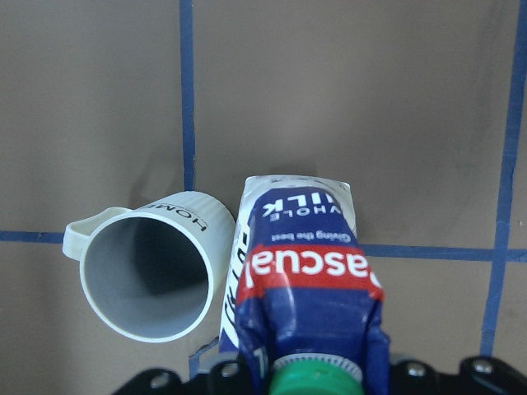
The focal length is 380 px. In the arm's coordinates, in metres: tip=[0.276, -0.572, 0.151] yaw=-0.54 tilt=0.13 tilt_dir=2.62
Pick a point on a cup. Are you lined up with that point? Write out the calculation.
Cup: at (154, 259)
Spot straight below the gripper: (304, 246)
Error right in the image ≈ -0.124 m
Error up in the image ≈ -0.009 m
Image right, in the arm's axes = (cos(yaw), sin(yaw)) = (cos(-0.54), sin(-0.54)) = (0.858, -0.514)
Image up, in the arm's axes = (-sin(yaw), cos(yaw)) = (0.514, 0.858)
Move = error right · image right + error up · image up = -0.124 · (0.858, -0.514) + (-0.009) · (0.514, 0.858) = (-0.111, 0.056) m
Target = tip + move = (0.276, -0.572) + (-0.111, 0.056) = (0.165, -0.516) m
Distance to move = √((-0.111)² + 0.056²) = 0.124 m
Lined up (within 0.02 m)? 0.124 ≥ 0.02, so no
